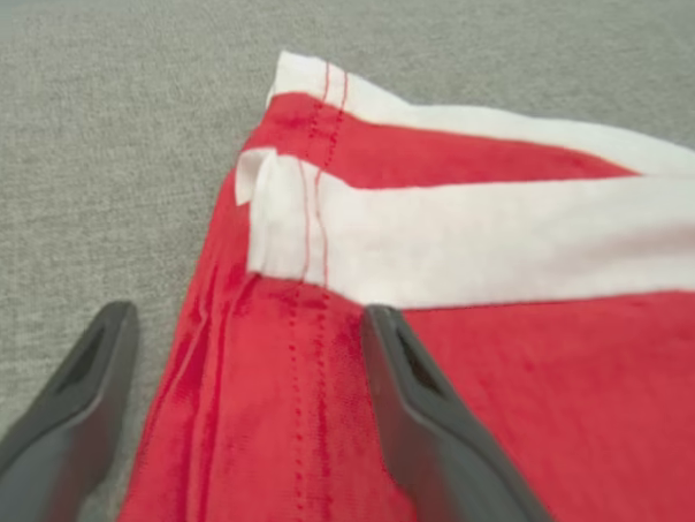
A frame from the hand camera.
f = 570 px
Question: How far off is pixel (275, 52) from whoever took this picture, in mm?
Answer: 168 mm

Question: Pixel (581, 520) or pixel (243, 134), farther from camera?
Answer: pixel (243, 134)

Question: Which is farther away in this picture, pixel (231, 126) or pixel (236, 386)?
Answer: pixel (231, 126)

Question: Is pixel (128, 143) less than 210 mm from the camera?
Answer: yes

Question: At what distance from the camera does pixel (25, 388) appear, in mm?
Answer: 84 mm

Question: what is distance between pixel (275, 52) and pixel (128, 143)
(Unit: mm)
Answer: 60 mm

Question: Judging from the image, how far is pixel (236, 386) from pixel (581, 520), in mm?
Answer: 53 mm

